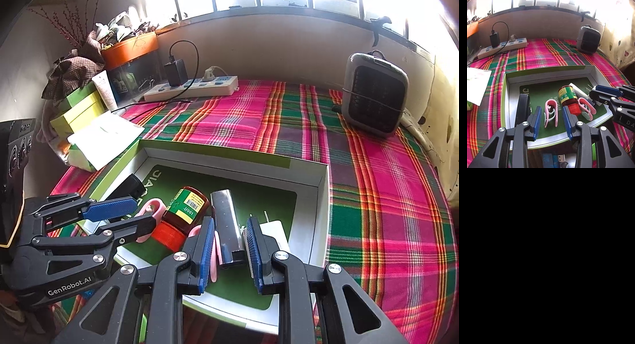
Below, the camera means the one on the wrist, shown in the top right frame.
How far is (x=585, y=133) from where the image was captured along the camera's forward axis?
0.06 m

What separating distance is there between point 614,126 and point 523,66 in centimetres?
30.1

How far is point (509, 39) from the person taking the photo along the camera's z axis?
40.0 cm

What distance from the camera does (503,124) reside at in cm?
9.0

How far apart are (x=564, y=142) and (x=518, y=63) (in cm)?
24.5

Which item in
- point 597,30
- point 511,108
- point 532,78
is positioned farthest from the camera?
point 597,30

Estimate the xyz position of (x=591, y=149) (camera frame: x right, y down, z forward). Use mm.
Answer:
(31, 49, 39)

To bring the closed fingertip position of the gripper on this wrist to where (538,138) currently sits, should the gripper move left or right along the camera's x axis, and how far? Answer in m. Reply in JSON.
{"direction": "left", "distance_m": 0.022}

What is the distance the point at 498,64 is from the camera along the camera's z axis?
230 millimetres

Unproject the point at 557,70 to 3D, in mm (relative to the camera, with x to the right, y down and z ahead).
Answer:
(15, -34, 188)

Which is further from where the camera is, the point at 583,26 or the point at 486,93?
the point at 583,26

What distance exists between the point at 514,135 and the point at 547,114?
72 mm

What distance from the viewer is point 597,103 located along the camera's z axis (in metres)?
0.16

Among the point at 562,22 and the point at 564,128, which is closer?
the point at 564,128

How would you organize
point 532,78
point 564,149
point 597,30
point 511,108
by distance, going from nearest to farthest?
point 564,149, point 511,108, point 532,78, point 597,30

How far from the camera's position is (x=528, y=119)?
8.5cm

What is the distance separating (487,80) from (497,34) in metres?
0.23

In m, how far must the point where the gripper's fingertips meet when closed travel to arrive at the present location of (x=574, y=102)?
0.04

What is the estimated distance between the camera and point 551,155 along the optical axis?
7.9 centimetres

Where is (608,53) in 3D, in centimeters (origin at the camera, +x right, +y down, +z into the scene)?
(45.2, -24.8, 47.0)

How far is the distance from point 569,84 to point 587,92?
54mm

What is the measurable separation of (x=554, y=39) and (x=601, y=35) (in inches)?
15.04

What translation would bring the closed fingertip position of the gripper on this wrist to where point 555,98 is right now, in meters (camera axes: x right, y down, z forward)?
(0.008, -0.011, 0.037)

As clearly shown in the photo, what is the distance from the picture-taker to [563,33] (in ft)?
1.49

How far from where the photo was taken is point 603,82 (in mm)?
185

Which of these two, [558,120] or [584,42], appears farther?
[584,42]

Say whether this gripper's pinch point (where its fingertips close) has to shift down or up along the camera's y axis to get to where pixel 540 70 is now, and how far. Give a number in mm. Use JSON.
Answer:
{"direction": "up", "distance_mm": 71}
